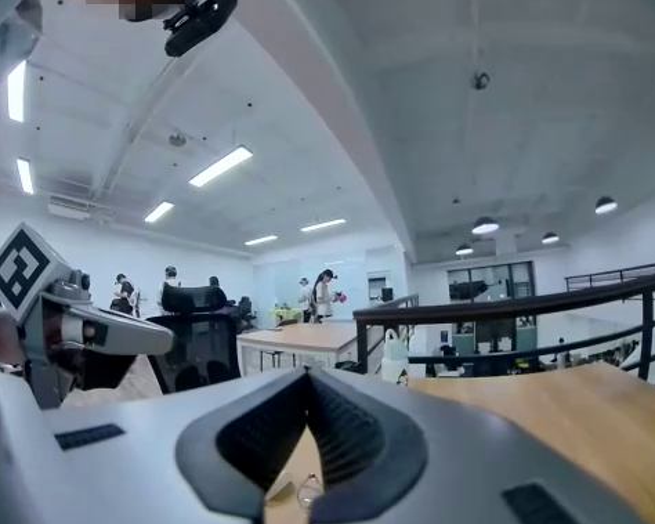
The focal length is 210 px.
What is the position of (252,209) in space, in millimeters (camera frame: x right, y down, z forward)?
(-2075, -1466, 5426)

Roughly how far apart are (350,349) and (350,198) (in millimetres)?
4573

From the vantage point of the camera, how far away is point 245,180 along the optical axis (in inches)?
162.99

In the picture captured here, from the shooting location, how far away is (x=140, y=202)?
12.698ft

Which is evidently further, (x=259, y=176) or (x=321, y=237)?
(x=321, y=237)

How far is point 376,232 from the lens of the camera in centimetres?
593.5

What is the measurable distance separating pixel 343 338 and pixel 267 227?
220.85 inches

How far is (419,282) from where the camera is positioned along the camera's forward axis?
21.810 ft

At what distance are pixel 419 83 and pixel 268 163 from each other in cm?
289.4

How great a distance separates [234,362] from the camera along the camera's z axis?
100.0 cm

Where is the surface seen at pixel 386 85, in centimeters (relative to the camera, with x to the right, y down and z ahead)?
(77.8, -223.0, 213.2)

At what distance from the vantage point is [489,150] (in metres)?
3.084

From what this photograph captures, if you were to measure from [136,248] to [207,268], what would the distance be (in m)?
2.103

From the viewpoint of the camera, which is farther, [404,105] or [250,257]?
[250,257]

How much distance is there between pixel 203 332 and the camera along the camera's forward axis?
36.46 inches

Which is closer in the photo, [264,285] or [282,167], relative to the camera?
[282,167]

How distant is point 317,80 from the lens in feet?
2.883
